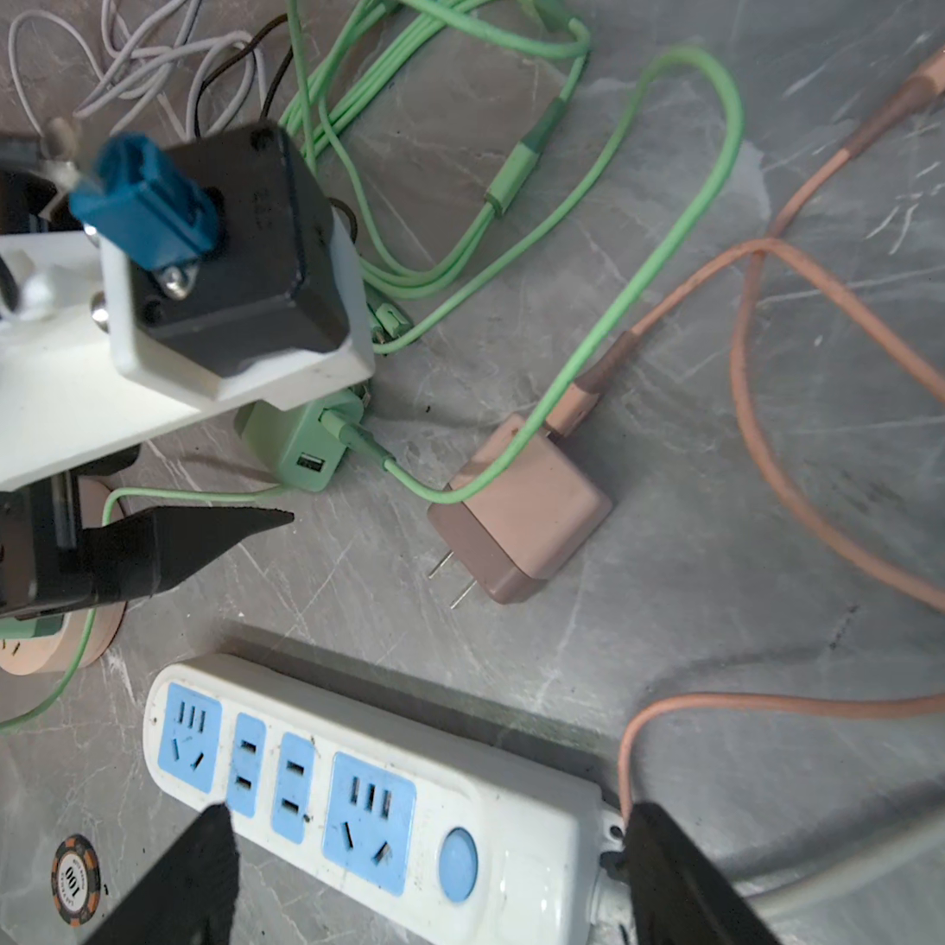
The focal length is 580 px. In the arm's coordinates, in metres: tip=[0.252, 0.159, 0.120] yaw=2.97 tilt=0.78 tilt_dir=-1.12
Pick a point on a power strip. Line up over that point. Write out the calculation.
Power strip: pixel (458, 835)
Spot straight below the gripper: (594, 708)
Gap right in the image ≈ -0.035 m
Gap up in the image ≈ -0.032 m
Image right, in the arm's axes = (cos(yaw), sin(yaw)) = (cos(2.97), sin(2.97)) = (-0.985, 0.171)
Image up, in the arm's axes = (-sin(yaw), cos(yaw)) = (-0.171, -0.985)
Move = gap right × image right + gap up × image up = -0.035 × (-0.985, 0.171) + (-0.032) × (-0.171, -0.985) = (0.040, 0.026) m
Goal = tip + move = (0.252, 0.159) + (0.040, 0.026) = (0.292, 0.185) m
Distance to move = √(0.040² + 0.026²) = 0.048 m
Already lined up (within 0.02 m)? 0.048 ≥ 0.02, so no
